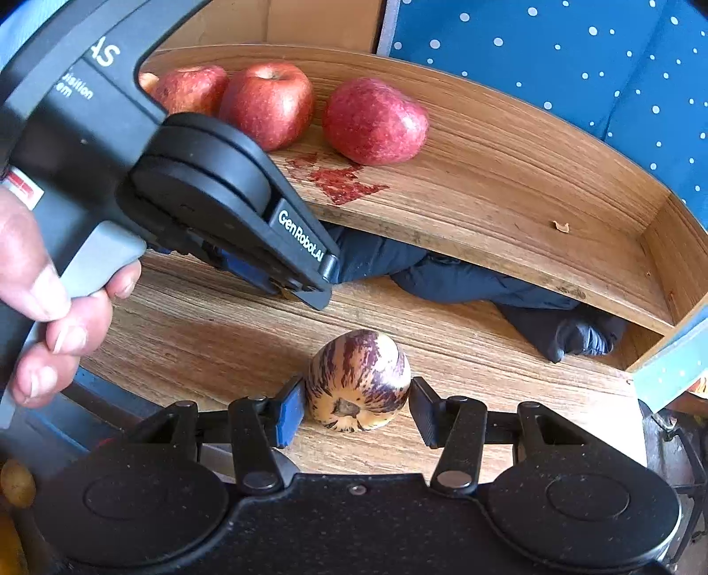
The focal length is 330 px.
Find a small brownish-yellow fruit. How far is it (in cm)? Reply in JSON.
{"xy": [357, 384], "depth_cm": 12.1}
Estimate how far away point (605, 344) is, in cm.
20.5
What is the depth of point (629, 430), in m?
0.181
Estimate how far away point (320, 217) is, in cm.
18.3
